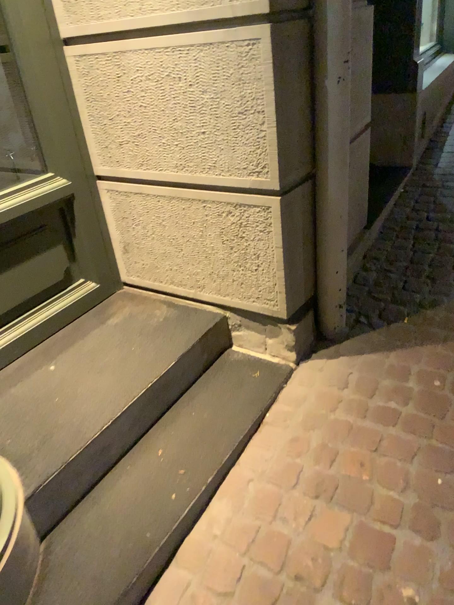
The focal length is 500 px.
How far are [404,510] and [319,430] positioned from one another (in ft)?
1.16

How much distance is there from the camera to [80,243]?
1.99 metres

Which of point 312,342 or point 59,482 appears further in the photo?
point 312,342

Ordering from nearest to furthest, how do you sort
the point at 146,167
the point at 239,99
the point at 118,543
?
the point at 118,543, the point at 239,99, the point at 146,167

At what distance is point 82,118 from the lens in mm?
1857

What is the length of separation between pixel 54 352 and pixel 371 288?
1.33 m

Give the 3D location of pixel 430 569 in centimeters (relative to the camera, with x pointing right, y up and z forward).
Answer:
(50, -66, 121)

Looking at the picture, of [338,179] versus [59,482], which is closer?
[59,482]

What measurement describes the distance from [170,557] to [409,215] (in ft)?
7.02

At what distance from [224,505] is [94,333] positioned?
0.84 metres

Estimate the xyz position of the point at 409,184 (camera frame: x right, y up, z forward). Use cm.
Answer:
(112, 68, 305)

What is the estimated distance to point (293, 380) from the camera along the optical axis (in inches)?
71.5

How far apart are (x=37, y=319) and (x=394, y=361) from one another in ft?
4.37

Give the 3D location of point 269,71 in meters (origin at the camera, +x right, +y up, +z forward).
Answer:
(0.12, 0.63, 1.39)

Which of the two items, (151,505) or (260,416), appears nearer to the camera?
(151,505)

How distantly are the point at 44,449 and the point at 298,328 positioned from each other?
3.14 ft

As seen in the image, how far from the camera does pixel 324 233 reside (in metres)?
1.74

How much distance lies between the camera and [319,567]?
1252mm

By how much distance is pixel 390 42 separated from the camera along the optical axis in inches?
115

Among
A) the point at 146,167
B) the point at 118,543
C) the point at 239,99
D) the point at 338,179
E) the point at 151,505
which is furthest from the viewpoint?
the point at 146,167

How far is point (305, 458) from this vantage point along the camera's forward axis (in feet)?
5.01

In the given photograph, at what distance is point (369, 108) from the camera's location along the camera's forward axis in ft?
9.64

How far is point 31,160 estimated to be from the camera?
2400 mm
